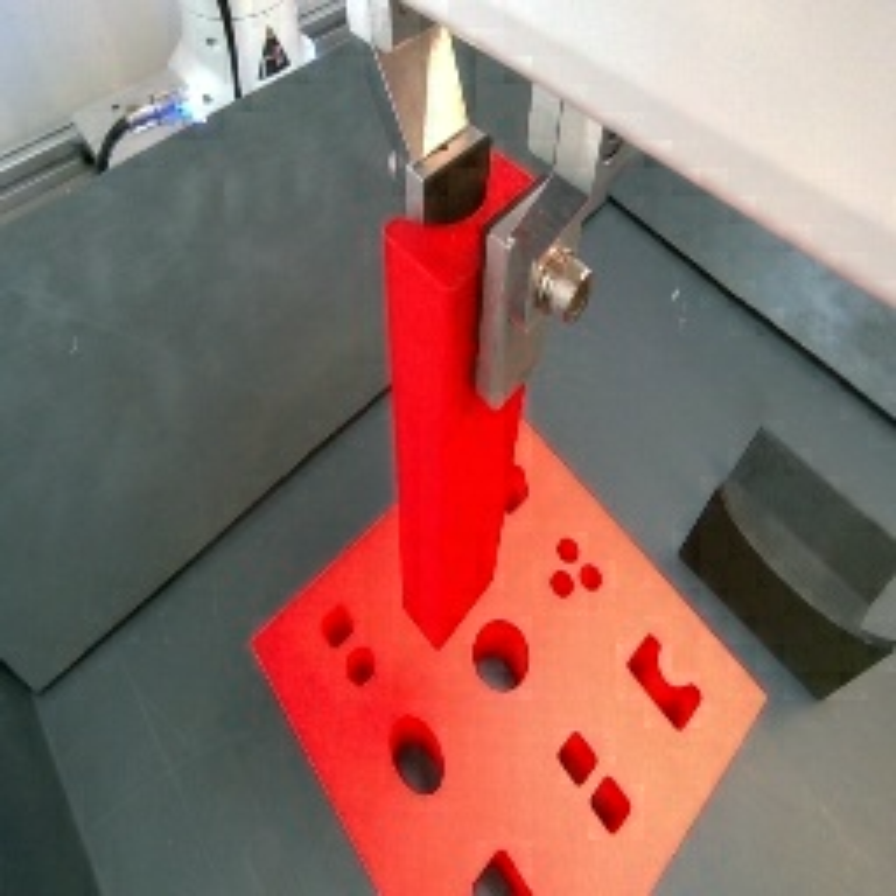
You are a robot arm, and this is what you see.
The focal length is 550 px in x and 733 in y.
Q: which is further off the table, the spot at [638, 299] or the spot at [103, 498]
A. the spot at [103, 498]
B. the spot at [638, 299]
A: A
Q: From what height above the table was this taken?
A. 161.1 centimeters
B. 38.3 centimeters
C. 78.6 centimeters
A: B
